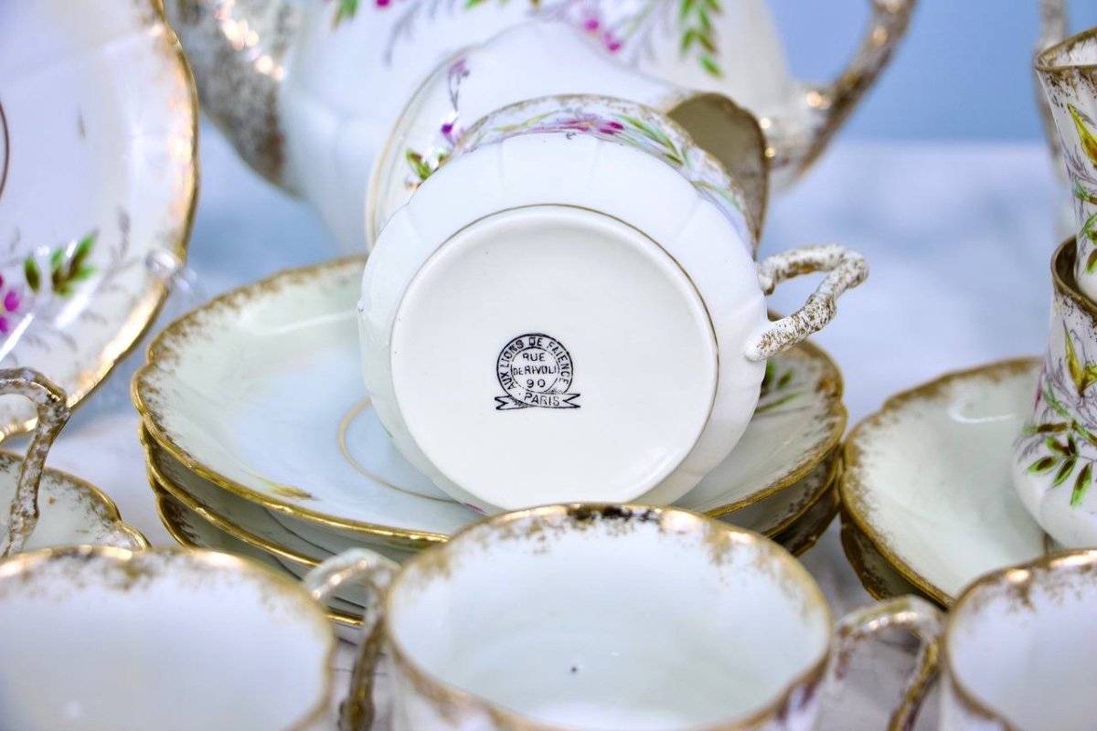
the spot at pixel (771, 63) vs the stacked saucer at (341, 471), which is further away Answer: The spot at pixel (771, 63)
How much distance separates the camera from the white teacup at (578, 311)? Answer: About 40.3 cm
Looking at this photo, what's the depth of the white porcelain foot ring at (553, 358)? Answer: About 40.6 cm
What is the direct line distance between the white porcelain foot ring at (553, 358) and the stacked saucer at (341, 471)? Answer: About 6.4 cm
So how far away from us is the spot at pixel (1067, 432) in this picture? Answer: About 41.6 cm
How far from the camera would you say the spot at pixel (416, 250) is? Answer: About 40.3 cm
